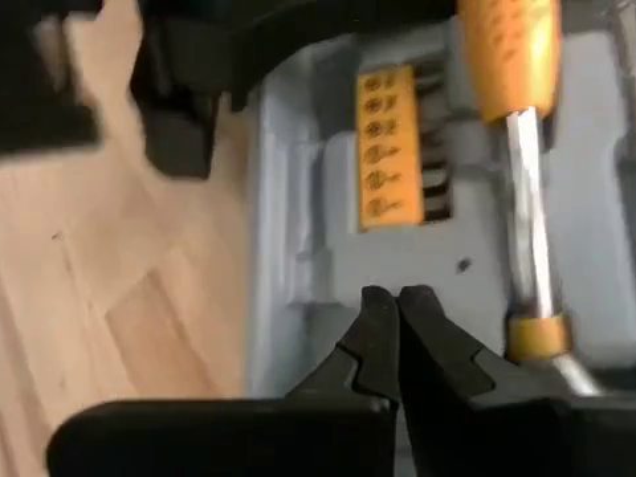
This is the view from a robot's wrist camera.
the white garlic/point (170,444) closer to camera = not in this picture
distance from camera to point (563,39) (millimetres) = 114
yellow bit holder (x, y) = (386,146)
